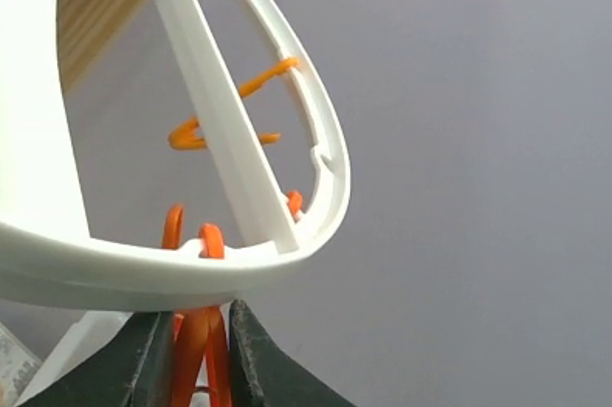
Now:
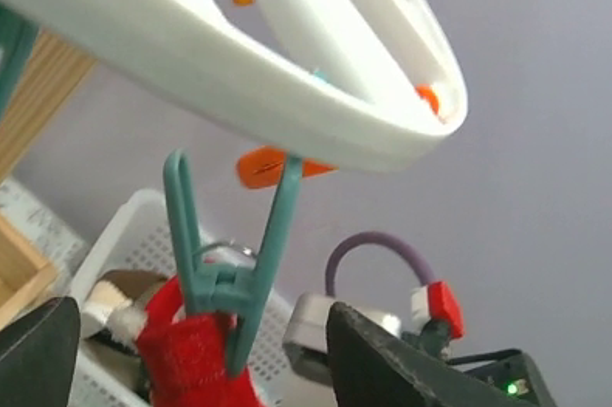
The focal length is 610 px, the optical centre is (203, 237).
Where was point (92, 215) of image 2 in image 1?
[45, 334]
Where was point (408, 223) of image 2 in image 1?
[374, 342]
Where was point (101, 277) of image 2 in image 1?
hidden
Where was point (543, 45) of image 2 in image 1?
[496, 165]
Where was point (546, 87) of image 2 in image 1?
[503, 206]
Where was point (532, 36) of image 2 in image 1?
[485, 156]
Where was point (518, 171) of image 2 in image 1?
[482, 289]
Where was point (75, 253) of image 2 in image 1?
[25, 372]
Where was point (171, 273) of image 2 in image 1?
hidden
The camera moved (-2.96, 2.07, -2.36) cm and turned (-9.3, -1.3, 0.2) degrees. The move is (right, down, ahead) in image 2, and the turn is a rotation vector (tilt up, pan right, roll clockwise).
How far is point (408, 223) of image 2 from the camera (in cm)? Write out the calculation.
In image 1: (374, 342)
Lens distortion: small
Without the rotation = (374, 342) rotated by (9.3, 1.3, -0.2) degrees = (387, 242)
Parallax in x = 387 - 408 = -21 px
Pixels from centre = 387 - 203 = 184 px
Depth = (focal length * move right - pixels from centre * move ahead) / parallax = (610 * (-2.96) - 184 * (-2.36)) / (-21) = (-1805.6 - (-434.24)) / (-21) = -1371.36 / (-21) = 65.3 cm
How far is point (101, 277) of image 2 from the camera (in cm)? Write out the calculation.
In image 1: hidden, so can't triangulate
Estimated depth ~ 67.1 cm
